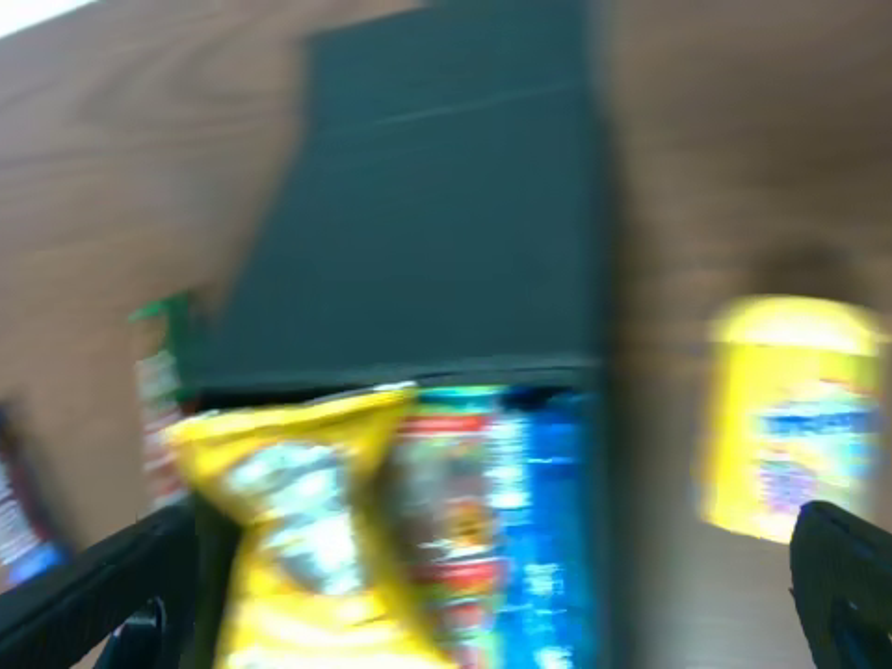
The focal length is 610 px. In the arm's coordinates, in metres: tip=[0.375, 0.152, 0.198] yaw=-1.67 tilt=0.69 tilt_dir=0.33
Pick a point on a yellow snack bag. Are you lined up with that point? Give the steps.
Yellow snack bag: pixel (283, 461)
Where the gripper would land if lowered vertically: (634, 483)
Gap right in the image ≈ -0.145 m
Gap up in the image ≈ 0.010 m
Image right, in the arm's axes = (cos(yaw), sin(yaw)) = (cos(-1.67), sin(-1.67)) = (-0.099, -0.995)
Image up, in the arm's axes = (-sin(yaw), cos(yaw)) = (0.995, -0.099)
Move = gap right × image right + gap up × image up = -0.145 × (-0.099, -0.995) + 0.010 × (0.995, -0.099) = (0.024, 0.143) m
New position = tip + move = (0.375, 0.152) + (0.024, 0.143) = (0.399, 0.295) m
Distance to move = √(0.024² + 0.143²) = 0.145 m
Lined up (within 0.02 m)? 0.145 ≥ 0.02, so no
